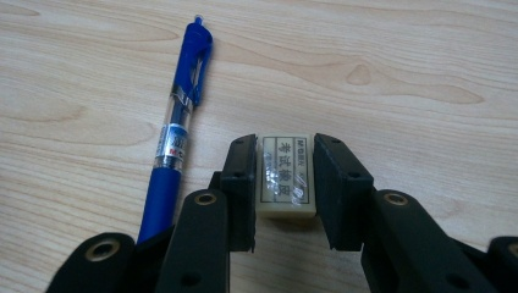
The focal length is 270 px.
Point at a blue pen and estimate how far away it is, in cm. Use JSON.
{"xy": [197, 45], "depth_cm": 13.8}
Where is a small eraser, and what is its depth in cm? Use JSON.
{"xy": [285, 181], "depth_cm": 8.4}
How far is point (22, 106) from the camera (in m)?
0.136
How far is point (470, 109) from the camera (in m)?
0.125
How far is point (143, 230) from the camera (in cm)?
9.5
